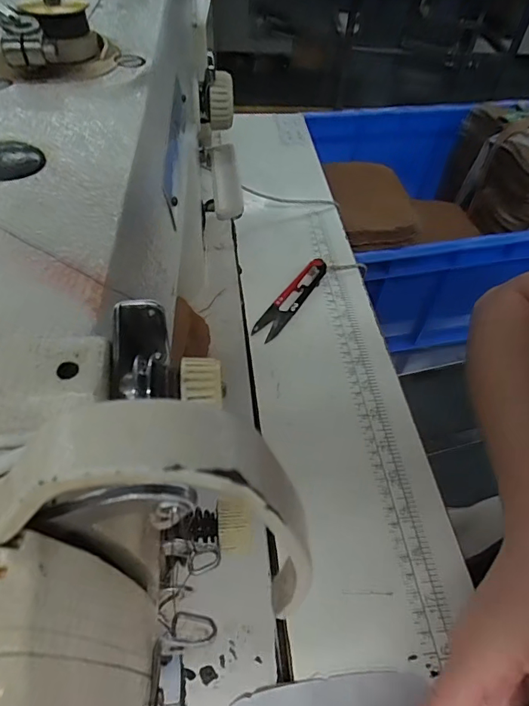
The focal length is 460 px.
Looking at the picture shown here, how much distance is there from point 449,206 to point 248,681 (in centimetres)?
70.3

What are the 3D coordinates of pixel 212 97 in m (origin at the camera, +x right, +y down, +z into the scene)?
(-0.039, -0.190, 0.343)

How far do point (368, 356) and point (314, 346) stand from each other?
0.143 feet

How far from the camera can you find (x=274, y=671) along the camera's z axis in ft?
0.78

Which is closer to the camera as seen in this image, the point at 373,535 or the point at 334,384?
the point at 373,535

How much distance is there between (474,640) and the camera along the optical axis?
0.20m

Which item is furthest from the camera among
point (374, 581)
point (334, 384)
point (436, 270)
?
point (436, 270)

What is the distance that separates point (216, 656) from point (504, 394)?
8.79 inches

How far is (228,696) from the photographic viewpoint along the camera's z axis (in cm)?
23.0

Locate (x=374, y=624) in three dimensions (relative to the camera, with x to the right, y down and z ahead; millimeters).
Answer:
(61, 149, 254)

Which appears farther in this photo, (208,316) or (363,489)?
(208,316)

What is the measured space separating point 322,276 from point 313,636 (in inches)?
11.07

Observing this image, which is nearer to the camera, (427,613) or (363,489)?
(427,613)

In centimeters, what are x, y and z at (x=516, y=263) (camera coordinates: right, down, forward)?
(32.7, -11.6, 59.9)

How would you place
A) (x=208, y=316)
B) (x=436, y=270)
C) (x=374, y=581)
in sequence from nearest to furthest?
(x=374, y=581)
(x=208, y=316)
(x=436, y=270)

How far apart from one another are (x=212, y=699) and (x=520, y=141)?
2.469 feet

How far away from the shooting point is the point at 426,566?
0.901 feet

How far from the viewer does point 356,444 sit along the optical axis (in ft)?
1.05

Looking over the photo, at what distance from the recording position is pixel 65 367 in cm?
8.7

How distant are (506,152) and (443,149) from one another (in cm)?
16.5

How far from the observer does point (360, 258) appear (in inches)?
20.59

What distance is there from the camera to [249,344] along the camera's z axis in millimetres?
374

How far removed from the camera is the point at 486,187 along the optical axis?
707mm
